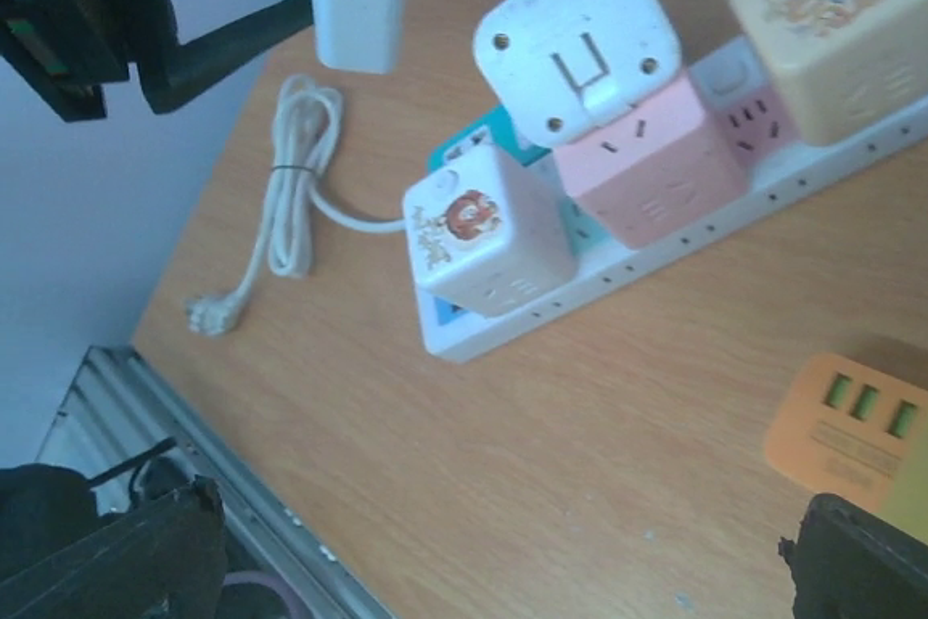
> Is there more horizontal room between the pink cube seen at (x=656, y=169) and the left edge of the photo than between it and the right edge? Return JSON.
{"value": "yes"}
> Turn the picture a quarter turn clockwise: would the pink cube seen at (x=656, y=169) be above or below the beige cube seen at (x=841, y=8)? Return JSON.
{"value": "above"}
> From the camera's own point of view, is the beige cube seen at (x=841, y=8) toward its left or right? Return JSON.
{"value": "right"}
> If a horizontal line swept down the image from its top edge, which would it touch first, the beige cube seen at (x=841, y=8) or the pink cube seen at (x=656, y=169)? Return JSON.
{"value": "the beige cube"}
